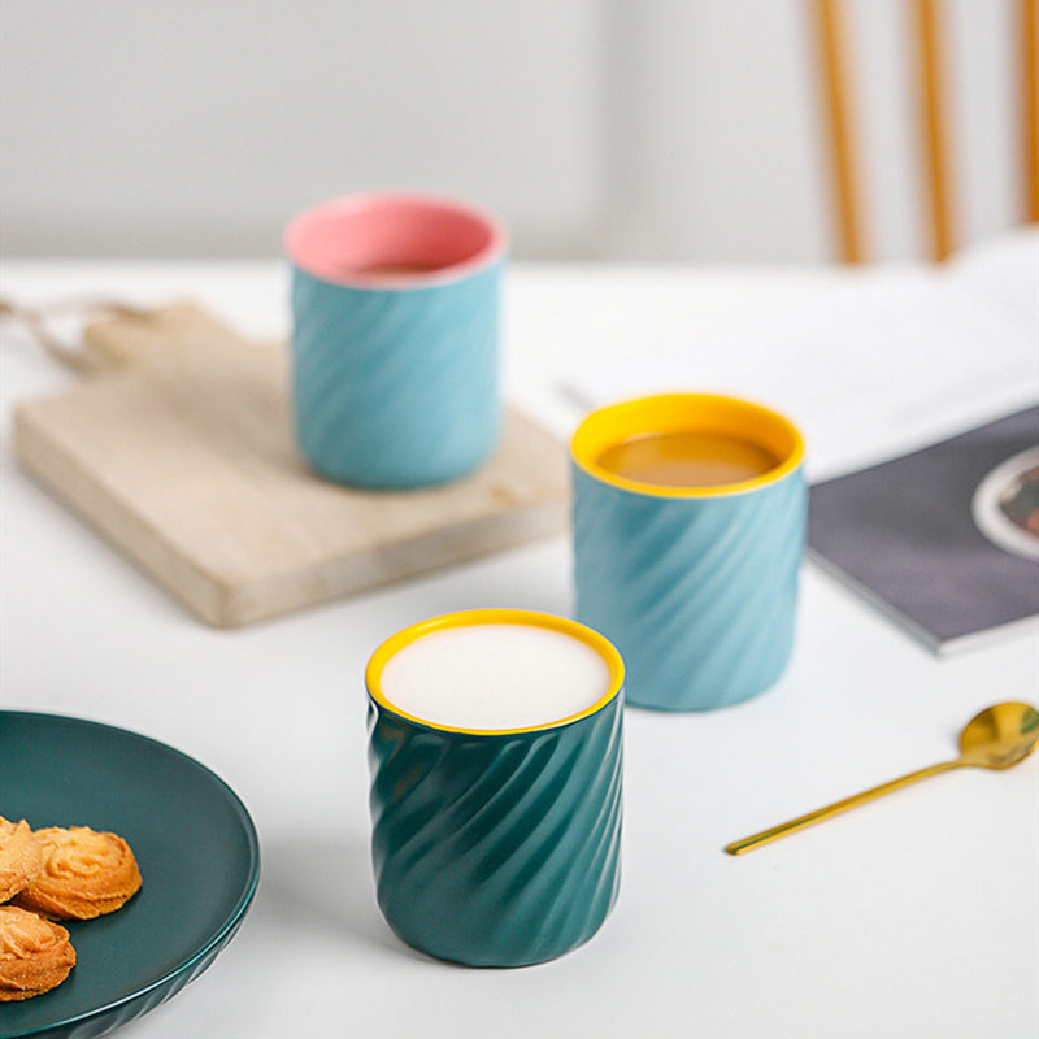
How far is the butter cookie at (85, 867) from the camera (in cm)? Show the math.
Edge pixels: (25, 886), (140, 886)
True span: about 3.6 cm
Span in pixels = 140 - 25 = 115 px
Focal length: about 3250 px
Depth = focal length * true span / span in pixels = 3250 * 3.6 / 115 = 101.7 cm
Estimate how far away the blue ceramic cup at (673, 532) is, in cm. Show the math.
Edge pixels: (687, 393), (687, 711)
True span: about 11.0 cm
Span in pixels = 711 - 393 = 318 px
Depth = focal length * true span / span in pixels = 3250 * 11.0 / 318 = 112.4 cm
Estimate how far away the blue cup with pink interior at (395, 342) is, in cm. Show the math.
Edge pixels: (395, 194), (395, 489)
True span: about 11.1 cm
Span in pixels = 489 - 194 = 295 px
Depth = focal length * true span / span in pixels = 3250 * 11.1 / 295 = 122.3 cm
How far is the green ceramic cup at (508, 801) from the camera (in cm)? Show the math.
Edge pixels: (492, 608), (492, 968)
True span: about 11.1 cm
Span in pixels = 968 - 608 = 360 px
Depth = focal length * true span / span in pixels = 3250 * 11.1 / 360 = 100.2 cm
